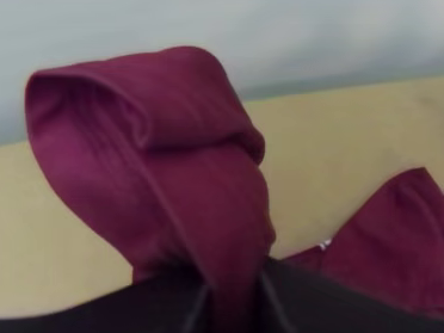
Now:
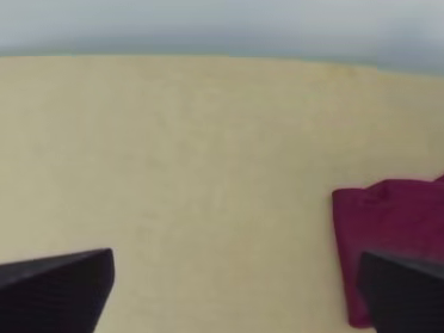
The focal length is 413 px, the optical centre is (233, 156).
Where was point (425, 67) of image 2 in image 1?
[315, 81]
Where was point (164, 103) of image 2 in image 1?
[3, 207]
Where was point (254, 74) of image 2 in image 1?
hidden
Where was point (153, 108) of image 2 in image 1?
out of view
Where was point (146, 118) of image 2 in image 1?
out of view
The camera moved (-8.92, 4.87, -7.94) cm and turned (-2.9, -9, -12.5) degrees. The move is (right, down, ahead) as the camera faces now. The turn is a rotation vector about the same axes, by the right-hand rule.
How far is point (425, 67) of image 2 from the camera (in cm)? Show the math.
Same point in image 1: (315, 81)
Lens distortion: too large to triangulate
Depth by eye ~ 60.7 cm
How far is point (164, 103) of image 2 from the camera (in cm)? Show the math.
Same point in image 1: (3, 207)
Lens distortion: too large to triangulate
Depth by eye ~ 46.6 cm
